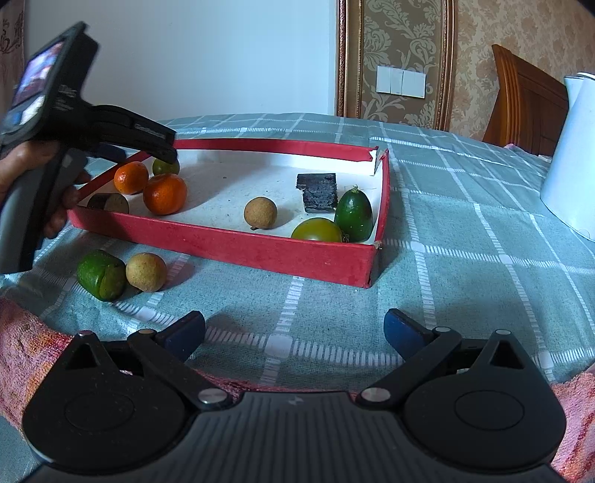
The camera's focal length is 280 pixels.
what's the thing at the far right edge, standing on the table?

a white jug

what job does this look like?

sorting small fruit with a box

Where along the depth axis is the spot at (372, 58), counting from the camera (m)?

Roughly 0.687 m

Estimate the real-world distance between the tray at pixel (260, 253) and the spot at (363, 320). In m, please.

Roughly 0.077 m

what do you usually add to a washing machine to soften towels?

fabric softener

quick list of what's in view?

A red-edged box, orange, green and brown fruits, a dark block, a hand-held device, a checked tablecloth, a pink cloth, a wooden chair and a white jug.

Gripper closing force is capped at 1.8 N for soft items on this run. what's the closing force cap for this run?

1.8 N

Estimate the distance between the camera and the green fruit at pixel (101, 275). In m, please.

Roughly 0.149 m

